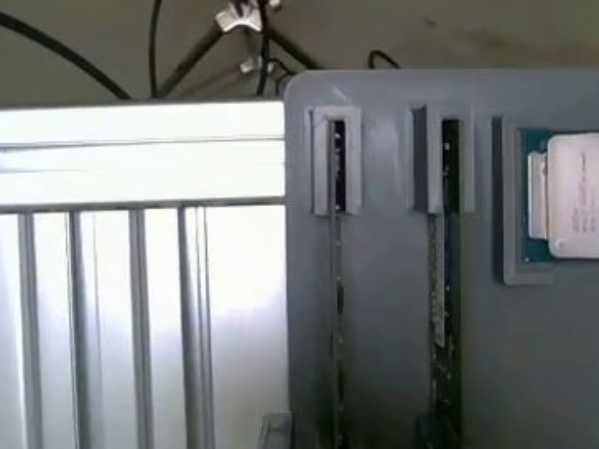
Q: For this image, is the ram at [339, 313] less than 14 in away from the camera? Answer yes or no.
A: Yes.
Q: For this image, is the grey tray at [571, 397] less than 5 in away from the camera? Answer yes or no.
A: No.
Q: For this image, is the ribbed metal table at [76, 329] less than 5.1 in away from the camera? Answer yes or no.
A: No.
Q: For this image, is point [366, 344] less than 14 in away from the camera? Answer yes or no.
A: Yes.
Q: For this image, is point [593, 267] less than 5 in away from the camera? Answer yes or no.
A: No.
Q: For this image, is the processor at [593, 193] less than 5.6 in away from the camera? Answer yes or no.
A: No.
